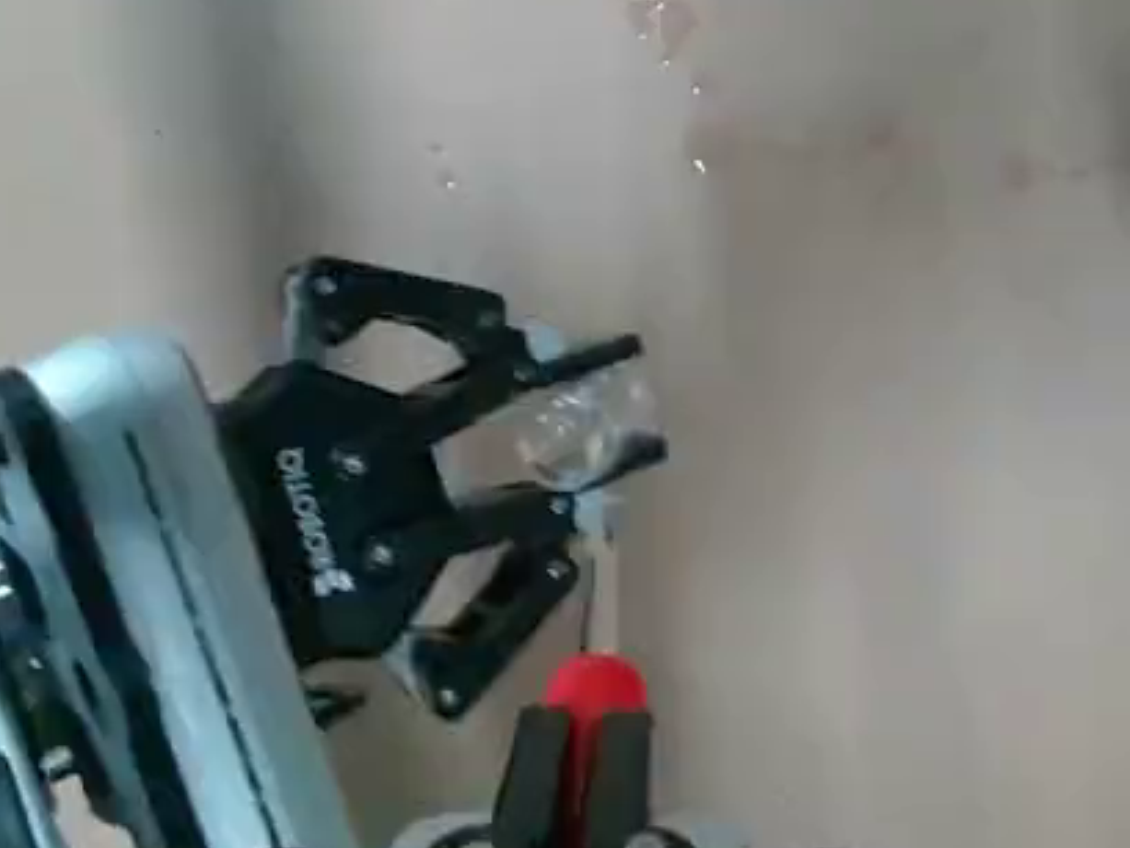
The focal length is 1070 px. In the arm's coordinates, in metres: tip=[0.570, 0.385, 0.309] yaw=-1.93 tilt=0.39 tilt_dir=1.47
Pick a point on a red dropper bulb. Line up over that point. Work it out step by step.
Red dropper bulb: at (592, 686)
Going straight down, the gripper lands at: (916, 366)
Error right in the picture ~ 0.001 m
Error up in the picture ~ 0.012 m, ignoring height (the point only appears below the landing spot because of the viewpoint)
Picture right, in the arm's axes = (cos(yaw), sin(yaw)) = (cos(-1.93), sin(-1.93)) = (-0.352, -0.936)
Picture up, in the arm's axes = (-sin(yaw), cos(yaw)) = (0.936, -0.352)
Move = error right * picture right + error up * picture up = 0.001 * (-0.352, -0.936) + 0.012 * (0.936, -0.352) = (0.011, -0.005) m
Target = tip + move = (0.570, 0.385) + (0.011, -0.005) = (0.581, 0.380) m
Distance to move = sqrt(0.011**2 + (-0.005)**2) = 0.012 m
Lined up before moving (within 0.02 m)? 0.012 < 0.02, so yes
